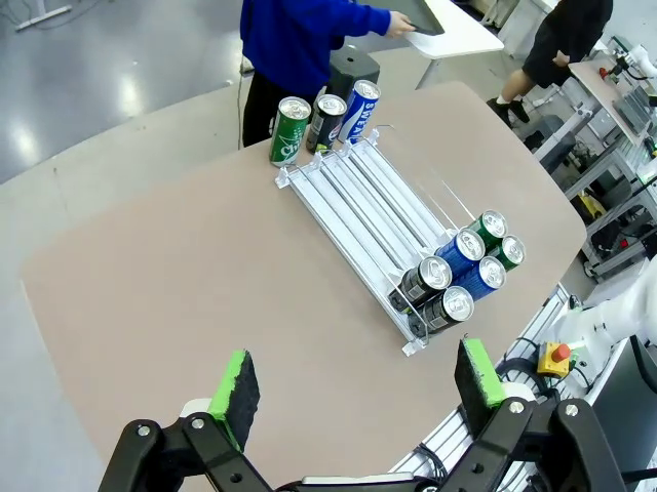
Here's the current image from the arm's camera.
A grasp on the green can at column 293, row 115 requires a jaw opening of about 51 millimeters.
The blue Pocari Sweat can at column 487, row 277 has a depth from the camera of 511 millimeters.
